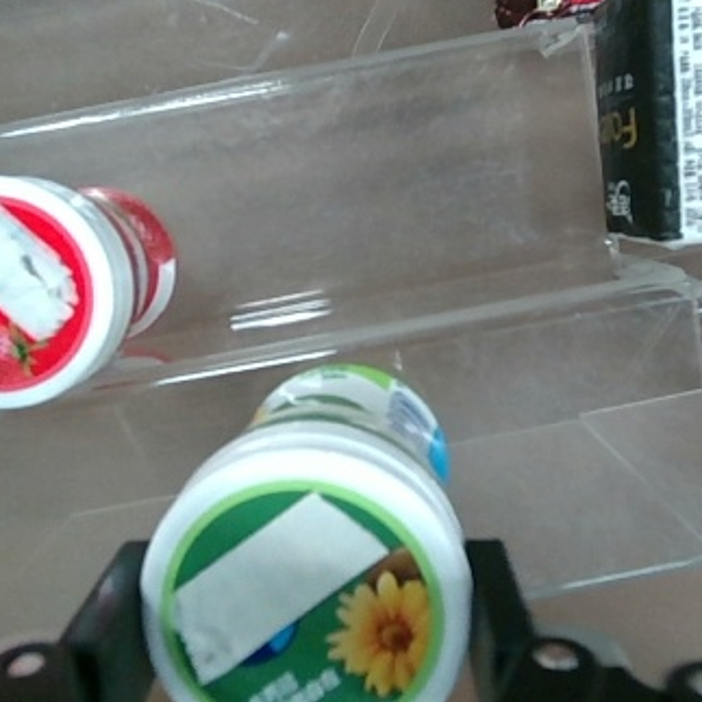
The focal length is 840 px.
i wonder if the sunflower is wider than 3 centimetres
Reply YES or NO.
NO
